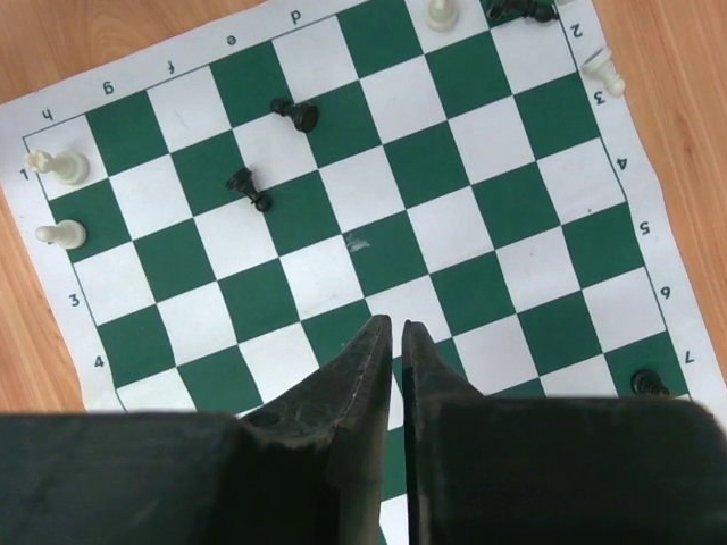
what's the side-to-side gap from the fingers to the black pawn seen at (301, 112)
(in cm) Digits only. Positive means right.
-5.3

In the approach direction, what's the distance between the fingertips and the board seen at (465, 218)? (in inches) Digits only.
4.2

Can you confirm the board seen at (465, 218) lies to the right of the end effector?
Yes.

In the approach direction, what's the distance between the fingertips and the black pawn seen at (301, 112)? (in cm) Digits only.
14.1

